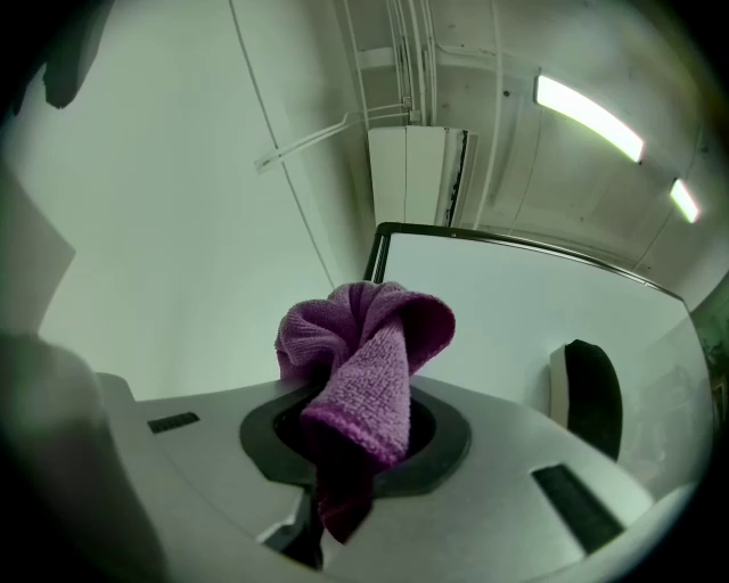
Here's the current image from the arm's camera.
Where along the depth axis is the spot at pixel <463, 144>, counting from the camera, in centimeters? Number only.
84.5

Where along the depth axis is the spot at pixel <201, 295>, counting from the camera, in centimeters? Number only.
34.2

Where along the depth axis is the spot at pixel <309, 322>, counting from the camera, in centimeters? Number only.
9.3

Where along the depth axis is the spot at pixel <509, 245>, counting from the camera, in centimeters? Number only.
17.9

Where along the depth axis is the spot at pixel <370, 325>, counting from the camera, in centimeters? Number only.
8.7

Where along the depth axis is the spot at pixel <265, 221>, counting from the camera, in centimeters? Number only.
53.4

What's the camera's distance to the spot at pixel <297, 358>, in centimeters? Number only.
8.2

